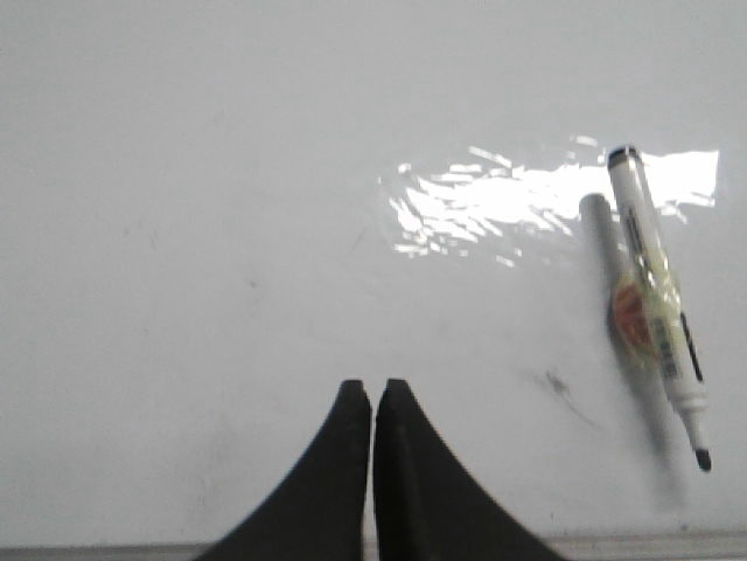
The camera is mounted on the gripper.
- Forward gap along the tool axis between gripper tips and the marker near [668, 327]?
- 0.112 m
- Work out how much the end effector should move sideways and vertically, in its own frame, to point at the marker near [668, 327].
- 0.122 m to the right, 0.038 m down
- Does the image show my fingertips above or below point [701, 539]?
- above
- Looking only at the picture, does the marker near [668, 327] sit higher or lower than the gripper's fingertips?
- higher
